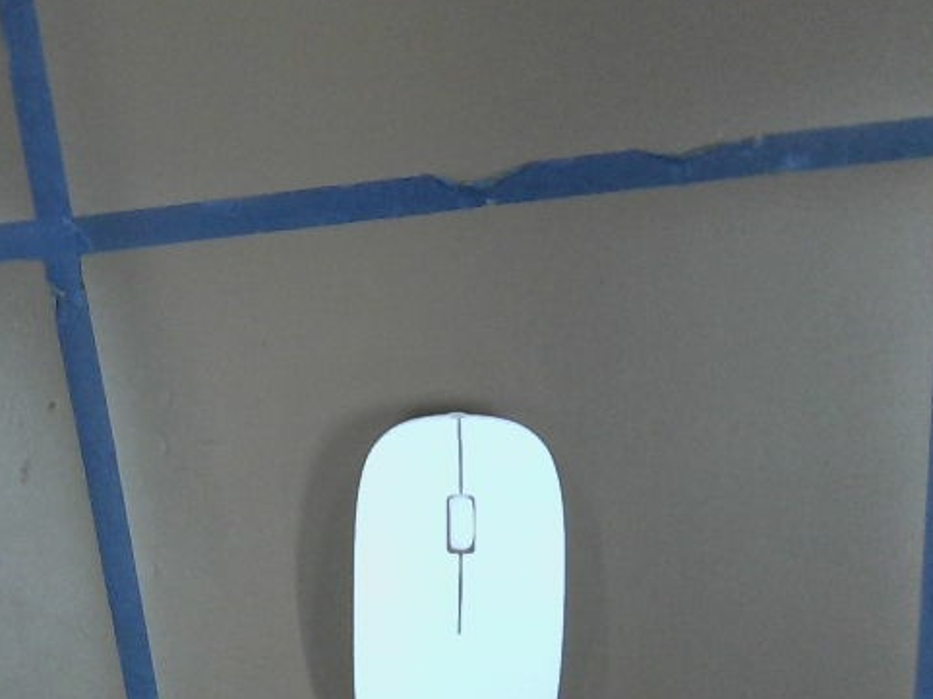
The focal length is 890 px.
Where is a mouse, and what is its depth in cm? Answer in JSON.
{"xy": [459, 512], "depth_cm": 23.9}
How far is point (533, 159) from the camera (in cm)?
23.4
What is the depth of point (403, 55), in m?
0.229
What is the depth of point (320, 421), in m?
0.255
